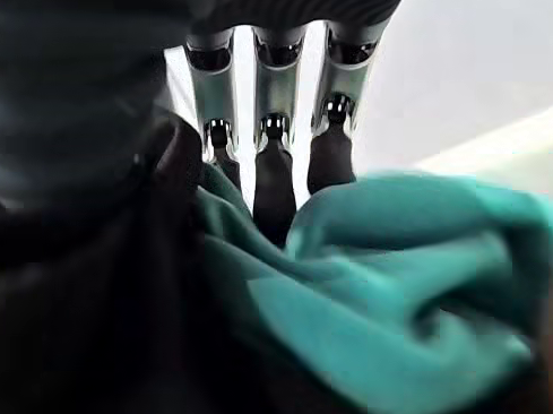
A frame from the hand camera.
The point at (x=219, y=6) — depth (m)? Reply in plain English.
The point at (x=219, y=6) sits 0.070 meters from the camera.

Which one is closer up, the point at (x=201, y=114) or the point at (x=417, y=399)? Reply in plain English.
From the camera's viewpoint, the closer of the point at (x=201, y=114) and the point at (x=417, y=399) is the point at (x=417, y=399).

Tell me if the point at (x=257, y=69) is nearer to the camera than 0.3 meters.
Yes

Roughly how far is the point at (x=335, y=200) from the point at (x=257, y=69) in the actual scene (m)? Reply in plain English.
Straight-line distance, the point at (x=335, y=200) to the point at (x=257, y=69): 0.050 meters.

